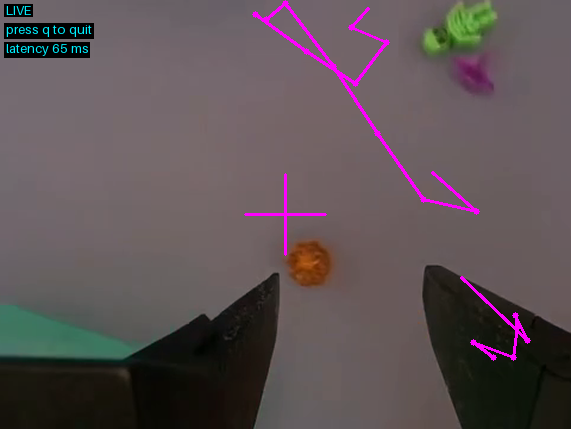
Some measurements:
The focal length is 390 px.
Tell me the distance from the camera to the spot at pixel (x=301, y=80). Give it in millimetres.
204

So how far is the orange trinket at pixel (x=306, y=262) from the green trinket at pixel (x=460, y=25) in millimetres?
136

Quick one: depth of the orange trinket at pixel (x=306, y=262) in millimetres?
192

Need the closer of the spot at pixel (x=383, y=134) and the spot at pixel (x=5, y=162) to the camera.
spot at pixel (x=383, y=134)

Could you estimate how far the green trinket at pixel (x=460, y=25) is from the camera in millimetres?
179

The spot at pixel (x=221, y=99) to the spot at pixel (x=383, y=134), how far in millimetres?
89

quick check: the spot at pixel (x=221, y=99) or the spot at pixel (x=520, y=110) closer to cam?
spot at pixel (x=520, y=110)

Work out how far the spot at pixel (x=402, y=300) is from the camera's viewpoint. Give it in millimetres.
192

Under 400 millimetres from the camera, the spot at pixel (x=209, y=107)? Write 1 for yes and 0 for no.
1

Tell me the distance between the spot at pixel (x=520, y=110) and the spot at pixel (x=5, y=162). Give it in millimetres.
288

